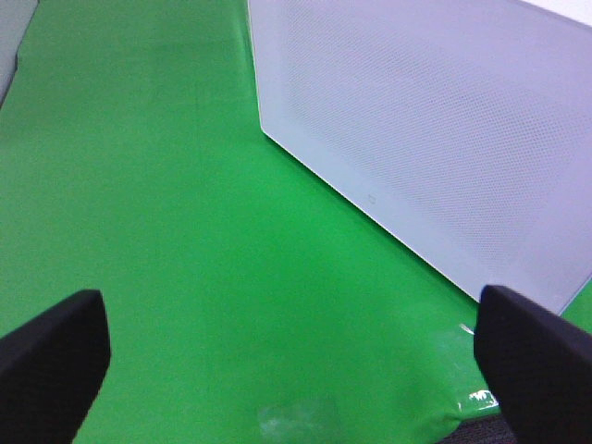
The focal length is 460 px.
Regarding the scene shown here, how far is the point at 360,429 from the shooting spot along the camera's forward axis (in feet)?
1.077

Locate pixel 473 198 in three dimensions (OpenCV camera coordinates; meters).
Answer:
(0.122, -0.002, 0.314)

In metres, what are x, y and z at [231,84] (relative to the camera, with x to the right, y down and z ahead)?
(-0.086, -0.161, 0.629)

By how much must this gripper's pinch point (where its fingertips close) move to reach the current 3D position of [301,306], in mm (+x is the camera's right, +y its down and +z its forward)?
(6, 59, 275)

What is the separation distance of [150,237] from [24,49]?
46.6cm

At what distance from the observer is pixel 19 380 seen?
0.084 m

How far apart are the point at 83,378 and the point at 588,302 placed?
0.412m

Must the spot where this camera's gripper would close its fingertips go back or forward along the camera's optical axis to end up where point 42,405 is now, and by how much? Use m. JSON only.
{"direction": "back", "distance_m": 0.030}

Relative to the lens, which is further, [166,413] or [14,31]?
[14,31]

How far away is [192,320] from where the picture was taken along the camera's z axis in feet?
1.284

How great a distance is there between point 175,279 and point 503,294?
0.351 metres

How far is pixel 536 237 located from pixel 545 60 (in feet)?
0.371

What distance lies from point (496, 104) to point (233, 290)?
0.262 m

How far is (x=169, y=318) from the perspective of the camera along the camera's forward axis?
0.394 m

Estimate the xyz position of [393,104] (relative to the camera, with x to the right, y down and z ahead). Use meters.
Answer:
(0.072, -0.071, 0.331)

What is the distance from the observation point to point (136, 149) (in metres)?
0.545

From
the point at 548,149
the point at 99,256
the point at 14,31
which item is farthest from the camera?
the point at 14,31

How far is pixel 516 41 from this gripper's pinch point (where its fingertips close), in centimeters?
19.6

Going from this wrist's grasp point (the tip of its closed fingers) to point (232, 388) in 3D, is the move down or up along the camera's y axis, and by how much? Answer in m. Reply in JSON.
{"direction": "down", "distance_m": 0.111}

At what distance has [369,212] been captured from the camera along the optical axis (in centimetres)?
43.7

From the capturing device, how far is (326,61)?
1.218ft

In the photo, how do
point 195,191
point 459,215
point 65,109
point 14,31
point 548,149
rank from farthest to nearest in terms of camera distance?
point 14,31, point 65,109, point 195,191, point 459,215, point 548,149

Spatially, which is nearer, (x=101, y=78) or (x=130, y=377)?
(x=130, y=377)

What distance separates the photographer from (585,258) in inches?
10.47

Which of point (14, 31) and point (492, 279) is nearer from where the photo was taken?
point (492, 279)

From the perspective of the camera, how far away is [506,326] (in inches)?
4.19

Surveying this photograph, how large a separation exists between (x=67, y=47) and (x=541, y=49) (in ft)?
2.292
